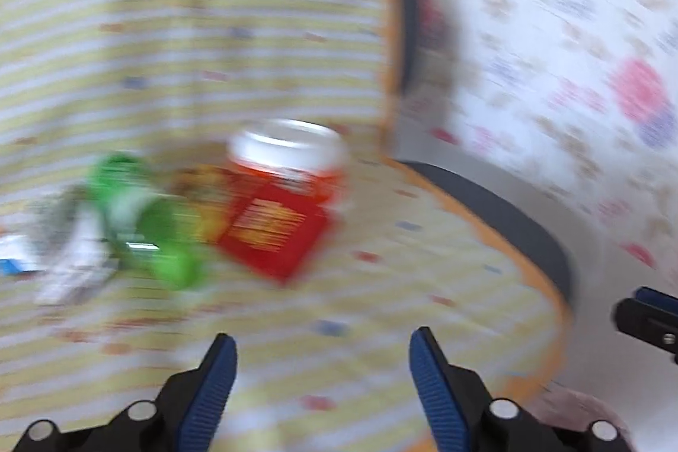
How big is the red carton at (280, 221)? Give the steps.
Physical span ~ 7.6 cm
Edge pixels: (252, 268), (297, 193)
Span in pixels = sqrt((297 - 252)**2 + (268 - 193)**2) = 87 px
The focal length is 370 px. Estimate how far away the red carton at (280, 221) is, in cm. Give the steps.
Distance = focal length * physical span / span in pixels = 370 * 7.6 / 87 = 32.3 cm
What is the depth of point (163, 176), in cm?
41.4
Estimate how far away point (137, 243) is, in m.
0.246
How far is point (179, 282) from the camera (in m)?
0.229
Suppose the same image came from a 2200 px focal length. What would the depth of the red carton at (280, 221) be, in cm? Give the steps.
Distance = focal length * physical span / span in pixels = 2200 * 7.6 / 87 = 192.2 cm
